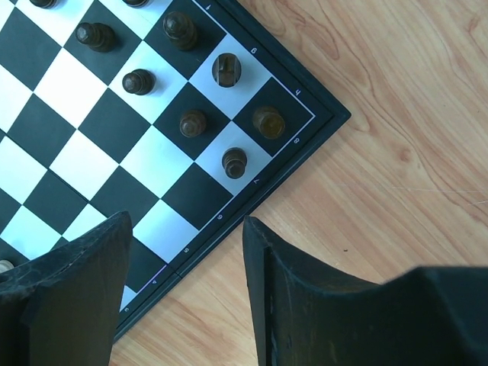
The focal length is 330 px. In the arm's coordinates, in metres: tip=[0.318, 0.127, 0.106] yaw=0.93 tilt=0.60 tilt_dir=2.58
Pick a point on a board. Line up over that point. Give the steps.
Board: pixel (25, 150)
Spot straight below the gripper: (197, 179)
Error right in the picture: about -0.117 m
Error up in the picture: about 0.019 m
Picture right, in the arm's axes = (cos(yaw), sin(yaw)) = (cos(0.93), sin(0.93)) = (0.598, 0.802)
Picture up, in the arm's axes = (-sin(yaw), cos(yaw)) = (-0.802, 0.598)
Move = error right * picture right + error up * picture up = -0.117 * (0.598, 0.802) + 0.019 * (-0.802, 0.598) = (-0.085, -0.082) m
Target = tip + move = (0.318, 0.127) + (-0.085, -0.082) = (0.233, 0.045) m
Distance to move = sqrt((-0.085)^2 + (-0.082)^2) = 0.118 m
Already lined up (within 0.02 m)? 0.118 >= 0.02, so no
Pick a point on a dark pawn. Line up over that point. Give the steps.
Dark pawn: pixel (181, 30)
Spot straight below the gripper: (197, 179)
Error right in the picture: about -0.003 m
Error up in the picture: about 0.085 m
Picture right, in the arm's axes = (cos(yaw), sin(yaw)) = (cos(0.93), sin(0.93)) = (0.598, 0.802)
Picture up, in the arm's axes = (-sin(yaw), cos(yaw)) = (-0.802, 0.598)
Move = error right * picture right + error up * picture up = -0.003 * (0.598, 0.802) + 0.085 * (-0.802, 0.598) = (-0.070, 0.048) m
Target = tip + move = (0.318, 0.127) + (-0.070, 0.048) = (0.248, 0.175) m
Distance to move = sqrt((-0.070)^2 + 0.048^2) = 0.085 m
Already lined up (within 0.02 m)? 0.085 >= 0.02, so no
